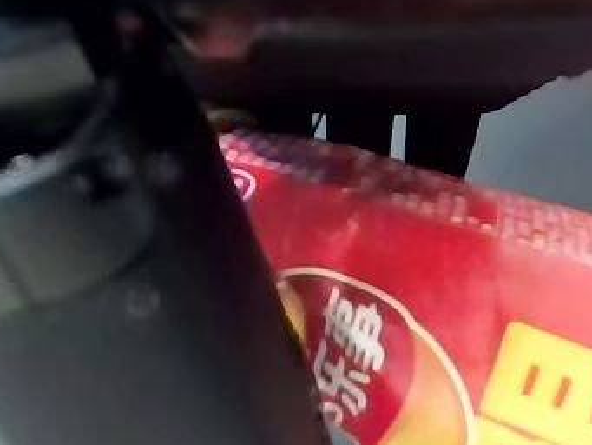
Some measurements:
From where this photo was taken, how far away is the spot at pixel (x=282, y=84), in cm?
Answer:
6.4 cm
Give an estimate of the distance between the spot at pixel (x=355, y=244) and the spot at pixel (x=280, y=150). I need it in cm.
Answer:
2.4 cm
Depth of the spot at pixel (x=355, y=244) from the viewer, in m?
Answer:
0.083 m
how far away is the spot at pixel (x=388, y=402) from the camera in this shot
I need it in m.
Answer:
0.079 m
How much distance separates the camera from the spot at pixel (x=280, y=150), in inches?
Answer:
3.8 in
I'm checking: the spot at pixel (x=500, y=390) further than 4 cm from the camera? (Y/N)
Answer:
Y
